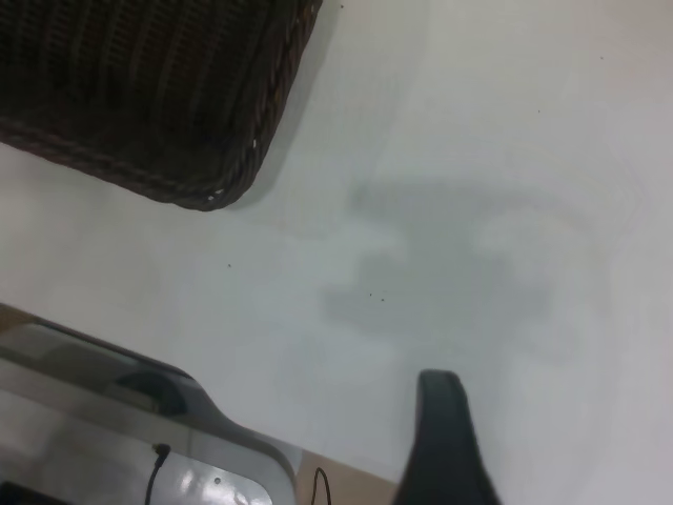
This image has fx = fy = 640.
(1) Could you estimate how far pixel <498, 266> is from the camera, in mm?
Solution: 475 mm
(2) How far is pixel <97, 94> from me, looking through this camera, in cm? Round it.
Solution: 46 cm
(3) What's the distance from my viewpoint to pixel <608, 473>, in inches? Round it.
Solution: 19 in
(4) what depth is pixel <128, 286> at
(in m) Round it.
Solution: 0.48 m
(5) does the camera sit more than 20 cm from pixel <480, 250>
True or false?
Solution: true
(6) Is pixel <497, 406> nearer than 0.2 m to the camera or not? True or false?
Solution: false
